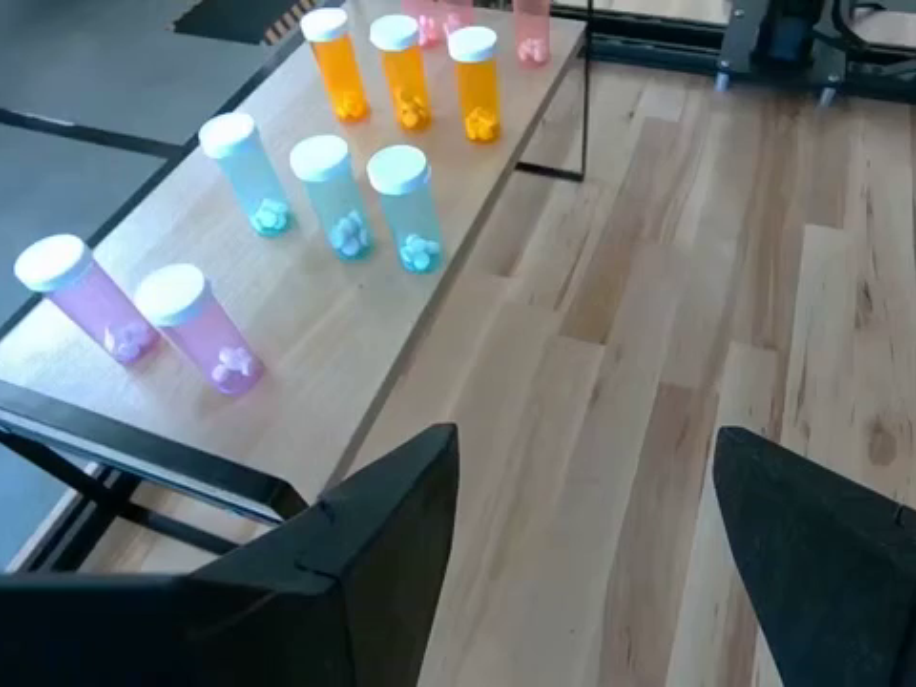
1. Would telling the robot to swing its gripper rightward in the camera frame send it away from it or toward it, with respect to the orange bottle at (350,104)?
Away from it.
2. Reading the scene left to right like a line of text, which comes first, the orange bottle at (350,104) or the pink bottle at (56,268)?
The pink bottle.
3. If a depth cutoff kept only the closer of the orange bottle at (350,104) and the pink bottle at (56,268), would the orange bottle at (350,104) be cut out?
Yes.
